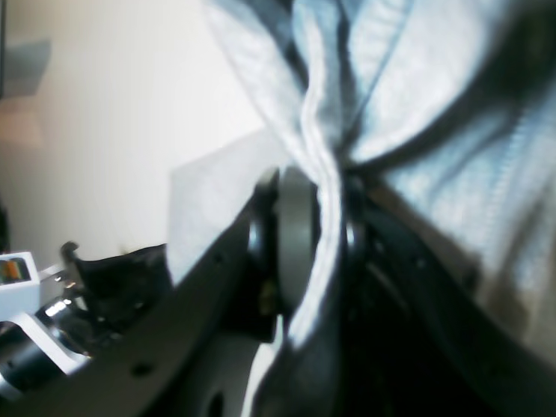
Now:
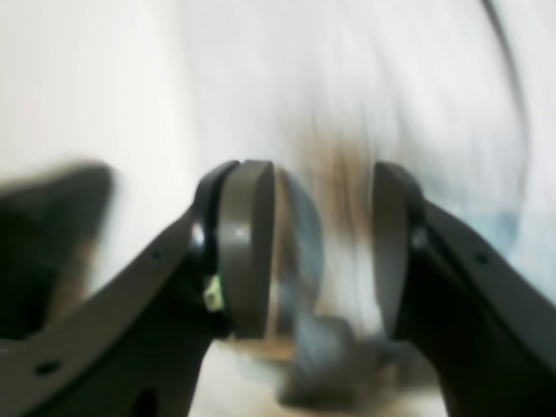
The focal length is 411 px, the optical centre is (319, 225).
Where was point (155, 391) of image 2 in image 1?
on the gripper
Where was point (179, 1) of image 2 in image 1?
[221, 193]
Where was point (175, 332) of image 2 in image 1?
on the gripper
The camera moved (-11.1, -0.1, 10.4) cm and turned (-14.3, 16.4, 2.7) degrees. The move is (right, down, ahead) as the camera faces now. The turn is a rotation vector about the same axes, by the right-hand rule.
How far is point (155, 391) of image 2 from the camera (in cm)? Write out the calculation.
Match in image 1: it moves with the camera, so can't triangulate
Estimated depth ≈ 7.3 cm
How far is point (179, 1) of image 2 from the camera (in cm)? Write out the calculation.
Match in image 1: (221, 193)
Lens distortion: small
Corrected for the turn = (221, 193) rotated by (14.3, -16.4, -2.7) degrees = (68, 82)
Parallax in x = 68 - 179 = -111 px
Pixels from centre = 68 - 319 = -251 px
Depth = (focal length * move right - pixels from centre * move ahead) / parallax = (411 * (-11.1) - (-251) * 10.4) / (-111) = (-4562.1 - (-2610.4)) / (-111) = -1951.7 / (-111) = 17.6 cm
